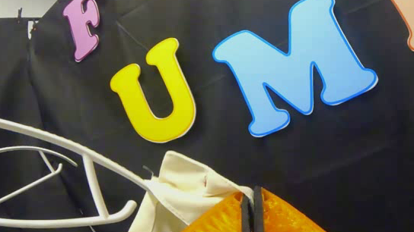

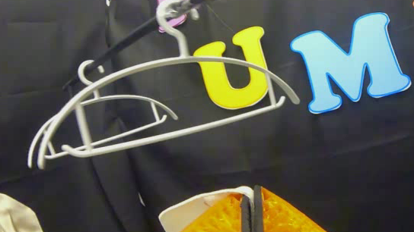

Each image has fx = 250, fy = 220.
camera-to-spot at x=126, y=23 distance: 115.3cm
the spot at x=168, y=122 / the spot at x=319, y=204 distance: 75.0cm
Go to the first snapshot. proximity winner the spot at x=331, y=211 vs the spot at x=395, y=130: the spot at x=395, y=130
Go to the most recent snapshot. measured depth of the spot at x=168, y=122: 110.7cm
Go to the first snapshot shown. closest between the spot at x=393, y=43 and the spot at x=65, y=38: the spot at x=393, y=43
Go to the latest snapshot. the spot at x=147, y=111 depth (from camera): 116.5cm
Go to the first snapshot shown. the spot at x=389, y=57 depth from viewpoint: 43.6cm
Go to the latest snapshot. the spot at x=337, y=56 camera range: 67.5cm
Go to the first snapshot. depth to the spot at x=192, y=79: 68.1cm
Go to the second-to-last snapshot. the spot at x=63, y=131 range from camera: 94.6cm
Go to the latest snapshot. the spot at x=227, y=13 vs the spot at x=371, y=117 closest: the spot at x=371, y=117
